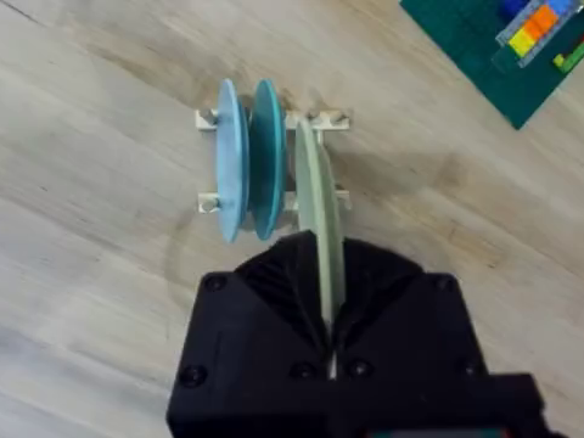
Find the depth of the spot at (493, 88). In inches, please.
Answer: 15.5 in
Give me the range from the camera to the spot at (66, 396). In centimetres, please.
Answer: 39.4 cm
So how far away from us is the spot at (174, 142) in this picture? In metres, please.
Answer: 0.378 m
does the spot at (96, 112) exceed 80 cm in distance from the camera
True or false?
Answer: False
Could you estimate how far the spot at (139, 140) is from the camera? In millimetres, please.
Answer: 375 mm
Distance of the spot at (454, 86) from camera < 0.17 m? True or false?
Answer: False
